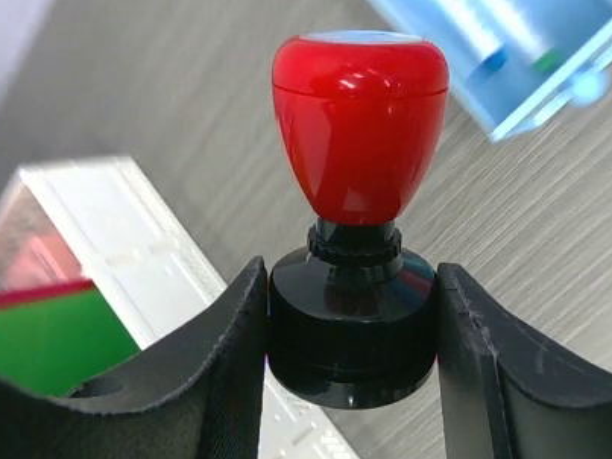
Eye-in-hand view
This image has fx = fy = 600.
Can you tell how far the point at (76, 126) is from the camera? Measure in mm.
500

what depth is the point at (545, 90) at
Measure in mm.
232

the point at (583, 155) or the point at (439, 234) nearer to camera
point at (583, 155)

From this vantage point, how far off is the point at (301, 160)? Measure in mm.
118

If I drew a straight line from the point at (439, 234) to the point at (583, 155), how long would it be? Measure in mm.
94

